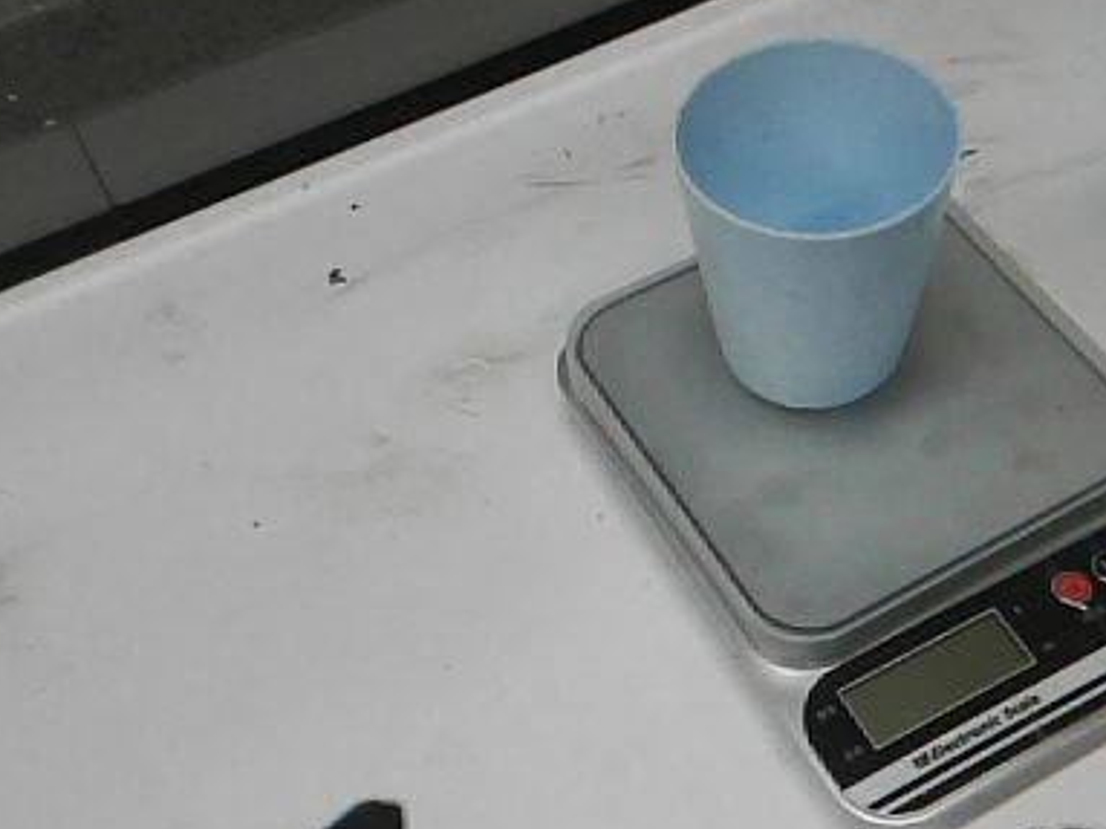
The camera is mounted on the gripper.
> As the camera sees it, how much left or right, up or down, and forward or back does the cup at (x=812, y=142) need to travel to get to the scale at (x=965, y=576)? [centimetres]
Right 4.4 cm, down 12.3 cm and back 0.0 cm
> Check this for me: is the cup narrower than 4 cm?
Nope
